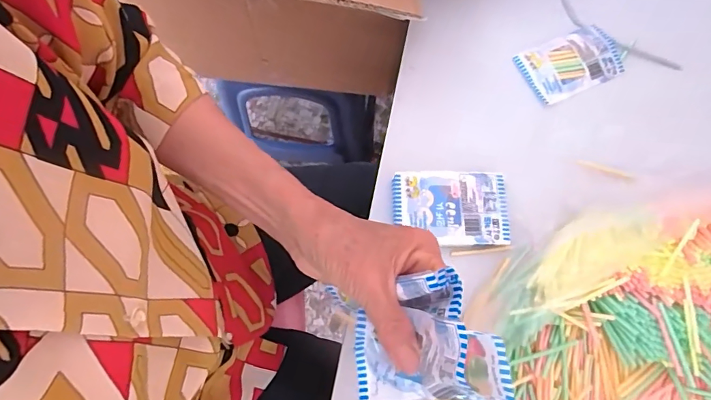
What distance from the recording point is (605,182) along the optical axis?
0.424 m

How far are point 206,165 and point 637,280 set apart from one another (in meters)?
0.362

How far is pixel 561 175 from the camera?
1.427ft

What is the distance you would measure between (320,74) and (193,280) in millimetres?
448

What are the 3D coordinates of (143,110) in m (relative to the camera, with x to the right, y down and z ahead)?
(-0.157, -0.066, 0.322)

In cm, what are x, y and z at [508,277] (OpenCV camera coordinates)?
(13.6, 6.9, 39.0)

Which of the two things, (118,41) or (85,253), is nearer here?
(85,253)

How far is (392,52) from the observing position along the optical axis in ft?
1.897

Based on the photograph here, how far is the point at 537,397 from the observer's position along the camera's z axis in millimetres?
360

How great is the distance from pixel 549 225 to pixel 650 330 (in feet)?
0.372

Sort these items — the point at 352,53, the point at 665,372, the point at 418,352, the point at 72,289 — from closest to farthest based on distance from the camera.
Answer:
1. the point at 72,289
2. the point at 418,352
3. the point at 665,372
4. the point at 352,53

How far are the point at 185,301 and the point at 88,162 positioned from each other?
110 millimetres

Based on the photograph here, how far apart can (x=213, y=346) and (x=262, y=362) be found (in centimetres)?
16.2

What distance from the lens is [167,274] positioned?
0.287 meters

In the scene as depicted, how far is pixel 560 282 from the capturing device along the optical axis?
36.6 centimetres

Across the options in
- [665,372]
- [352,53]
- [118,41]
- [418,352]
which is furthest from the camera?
[352,53]

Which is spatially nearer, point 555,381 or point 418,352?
point 418,352

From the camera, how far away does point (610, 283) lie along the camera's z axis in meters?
0.367

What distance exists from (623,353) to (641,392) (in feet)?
0.110

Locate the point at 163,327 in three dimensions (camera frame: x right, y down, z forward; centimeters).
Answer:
(-11.8, 7.8, 26.9)

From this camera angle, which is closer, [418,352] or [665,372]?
[418,352]

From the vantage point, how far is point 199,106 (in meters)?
0.326

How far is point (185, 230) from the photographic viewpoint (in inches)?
12.39
